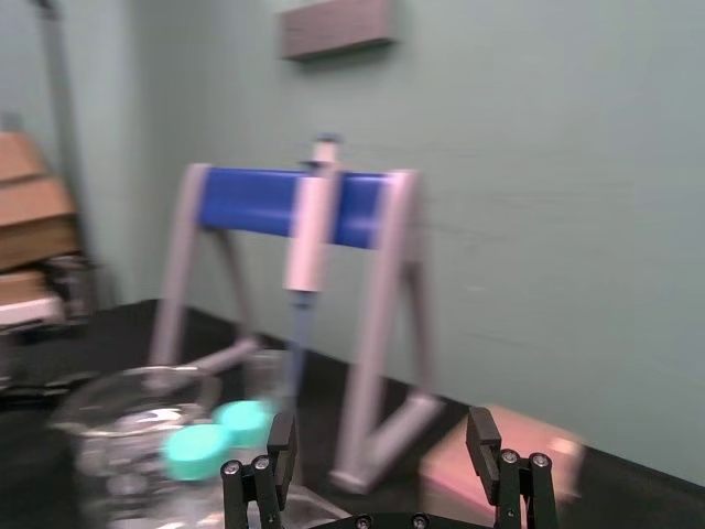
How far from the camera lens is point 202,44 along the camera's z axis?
1089 mm

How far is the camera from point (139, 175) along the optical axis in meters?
1.397

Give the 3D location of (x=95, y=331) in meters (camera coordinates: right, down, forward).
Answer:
(-0.444, 0.101, 0.731)

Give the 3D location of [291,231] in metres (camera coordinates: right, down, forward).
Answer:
(-0.066, -0.040, 0.438)

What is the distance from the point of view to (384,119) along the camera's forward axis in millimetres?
822

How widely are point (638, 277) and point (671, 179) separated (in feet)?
0.463

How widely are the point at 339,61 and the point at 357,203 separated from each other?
0.581 meters

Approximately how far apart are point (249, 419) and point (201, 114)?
1.069 m

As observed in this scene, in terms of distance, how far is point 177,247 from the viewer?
518 millimetres

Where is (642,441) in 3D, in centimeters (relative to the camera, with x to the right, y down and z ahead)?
(44.1, 26.2, 66.3)

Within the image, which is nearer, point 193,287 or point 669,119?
point 669,119

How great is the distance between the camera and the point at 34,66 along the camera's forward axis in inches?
68.03

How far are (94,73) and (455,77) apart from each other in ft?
4.296

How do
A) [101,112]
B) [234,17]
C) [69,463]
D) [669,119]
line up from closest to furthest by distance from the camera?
[69,463], [669,119], [234,17], [101,112]

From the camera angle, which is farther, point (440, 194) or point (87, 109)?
point (87, 109)

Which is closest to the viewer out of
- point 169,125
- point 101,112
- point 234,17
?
point 234,17

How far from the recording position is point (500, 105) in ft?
2.267

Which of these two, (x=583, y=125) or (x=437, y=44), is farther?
(x=437, y=44)

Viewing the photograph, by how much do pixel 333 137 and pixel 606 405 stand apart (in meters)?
0.609

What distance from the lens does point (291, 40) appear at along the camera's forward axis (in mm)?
871

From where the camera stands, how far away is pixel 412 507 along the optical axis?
0.362m

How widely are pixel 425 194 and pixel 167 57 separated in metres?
0.874

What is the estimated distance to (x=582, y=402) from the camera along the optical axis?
70.7 cm
